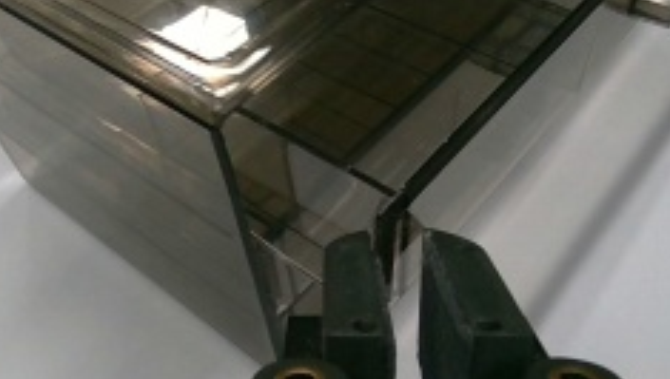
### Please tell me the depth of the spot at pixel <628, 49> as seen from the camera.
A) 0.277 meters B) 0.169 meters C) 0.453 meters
A)

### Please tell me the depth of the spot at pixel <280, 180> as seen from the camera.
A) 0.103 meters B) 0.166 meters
A)

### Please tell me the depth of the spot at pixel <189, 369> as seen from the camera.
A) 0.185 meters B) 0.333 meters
A)

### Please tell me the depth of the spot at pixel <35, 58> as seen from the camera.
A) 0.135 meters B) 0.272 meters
A)

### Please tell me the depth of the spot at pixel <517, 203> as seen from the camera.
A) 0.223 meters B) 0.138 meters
A)

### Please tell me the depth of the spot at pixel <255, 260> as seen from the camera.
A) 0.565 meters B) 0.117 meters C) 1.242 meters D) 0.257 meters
B)

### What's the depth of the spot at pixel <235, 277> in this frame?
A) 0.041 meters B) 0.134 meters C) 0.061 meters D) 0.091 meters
B)

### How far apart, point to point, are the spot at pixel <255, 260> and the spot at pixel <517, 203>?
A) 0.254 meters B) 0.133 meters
B)

